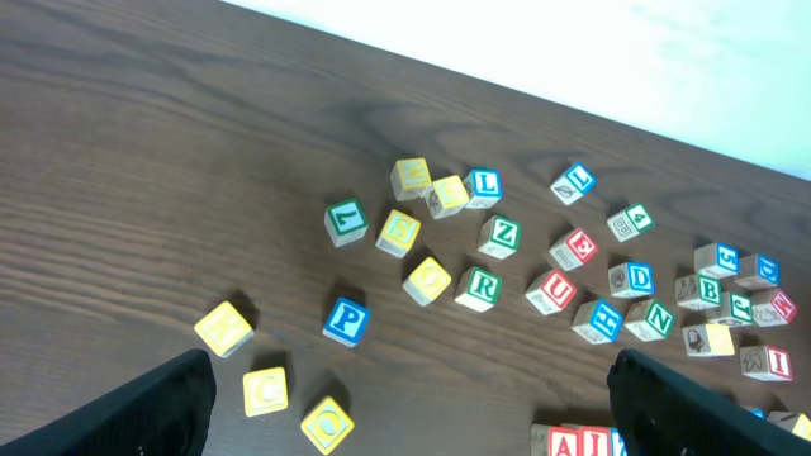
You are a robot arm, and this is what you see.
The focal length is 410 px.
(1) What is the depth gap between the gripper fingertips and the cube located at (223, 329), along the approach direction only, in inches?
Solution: 6.9in
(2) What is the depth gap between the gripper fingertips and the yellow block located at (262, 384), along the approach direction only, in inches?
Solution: 6.0in
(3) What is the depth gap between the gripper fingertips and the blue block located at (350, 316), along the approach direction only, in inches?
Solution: 8.0in
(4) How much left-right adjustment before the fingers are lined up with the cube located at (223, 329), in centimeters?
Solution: 14.1cm left
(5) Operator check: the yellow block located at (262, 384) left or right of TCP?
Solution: left
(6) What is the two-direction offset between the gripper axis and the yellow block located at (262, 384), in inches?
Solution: 4.3in left and 6.6in down
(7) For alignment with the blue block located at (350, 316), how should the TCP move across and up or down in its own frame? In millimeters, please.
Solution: 48mm left and 142mm down
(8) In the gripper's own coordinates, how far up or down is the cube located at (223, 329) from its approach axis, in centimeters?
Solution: 13.5cm down
